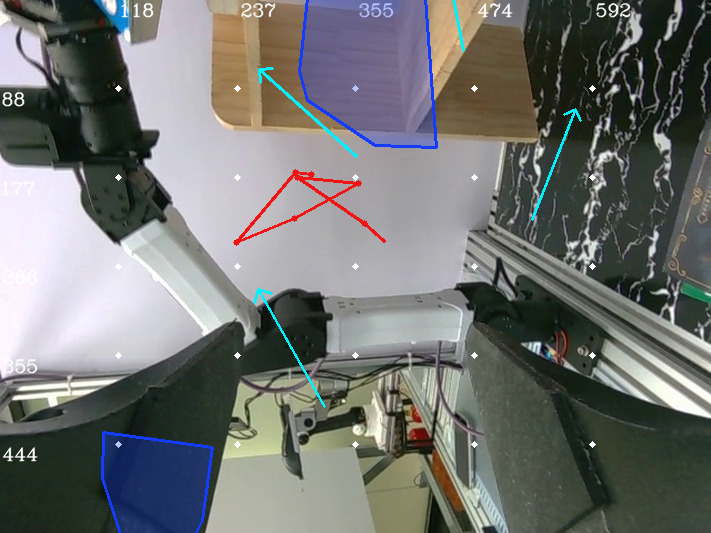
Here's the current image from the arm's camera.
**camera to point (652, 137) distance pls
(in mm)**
It's roughly 464 mm from the lens.

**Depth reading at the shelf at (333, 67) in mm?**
Roughly 614 mm.

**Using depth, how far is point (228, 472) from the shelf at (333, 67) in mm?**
It's about 2648 mm.

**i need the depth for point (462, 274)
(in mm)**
About 941 mm from the camera.

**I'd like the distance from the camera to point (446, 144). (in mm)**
I'd say 824 mm.

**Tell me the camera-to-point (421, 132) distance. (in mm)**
Around 621 mm.

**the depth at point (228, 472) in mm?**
Close to 2642 mm.

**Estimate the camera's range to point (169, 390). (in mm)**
I'd say 89 mm.

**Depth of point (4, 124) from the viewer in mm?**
Its depth is about 382 mm.

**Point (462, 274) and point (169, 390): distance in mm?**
The distance is about 891 mm.

